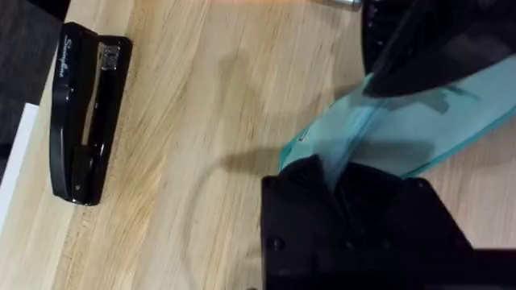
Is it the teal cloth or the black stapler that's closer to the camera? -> The teal cloth
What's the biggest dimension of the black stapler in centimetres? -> 16.6 centimeters
